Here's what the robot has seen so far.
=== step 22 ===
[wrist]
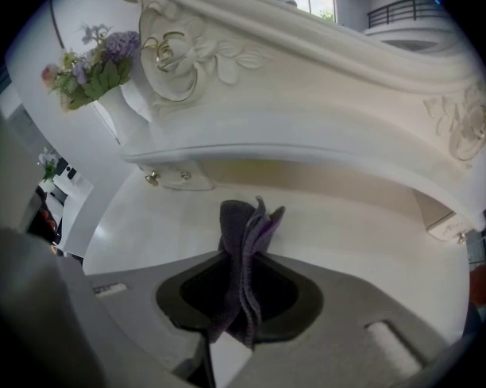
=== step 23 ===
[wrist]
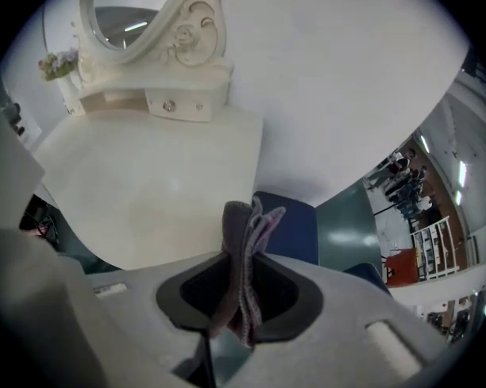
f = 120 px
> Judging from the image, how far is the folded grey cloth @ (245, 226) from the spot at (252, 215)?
0.5 inches.
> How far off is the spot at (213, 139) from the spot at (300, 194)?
22.9 inches.
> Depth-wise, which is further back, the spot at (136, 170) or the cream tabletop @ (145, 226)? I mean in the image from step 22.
The spot at (136, 170).
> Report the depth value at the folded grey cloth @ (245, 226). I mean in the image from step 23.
4.2 inches.
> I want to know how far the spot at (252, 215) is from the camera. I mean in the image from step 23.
4.3 inches.
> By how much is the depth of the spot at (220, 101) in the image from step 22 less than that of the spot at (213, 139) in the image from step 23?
3.0 inches.
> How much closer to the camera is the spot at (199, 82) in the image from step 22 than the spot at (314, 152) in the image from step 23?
10.5 inches.
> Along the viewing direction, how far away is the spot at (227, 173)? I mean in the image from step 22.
7.8 inches.
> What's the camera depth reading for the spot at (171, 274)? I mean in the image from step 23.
2.3 inches.
